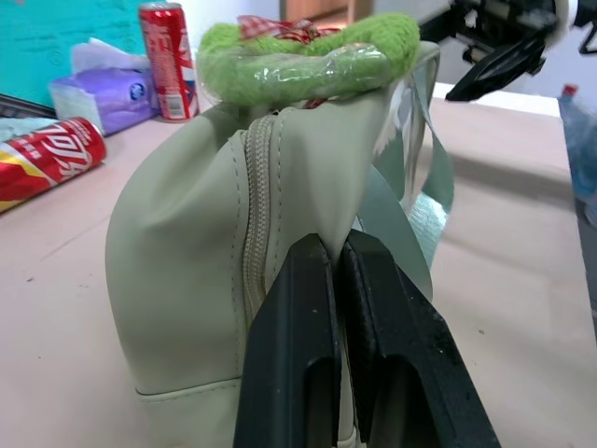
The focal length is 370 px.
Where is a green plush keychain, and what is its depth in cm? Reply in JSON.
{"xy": [268, 69], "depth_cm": 11.7}
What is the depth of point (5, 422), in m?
0.18
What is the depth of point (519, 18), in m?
0.25
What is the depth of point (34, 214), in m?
0.33
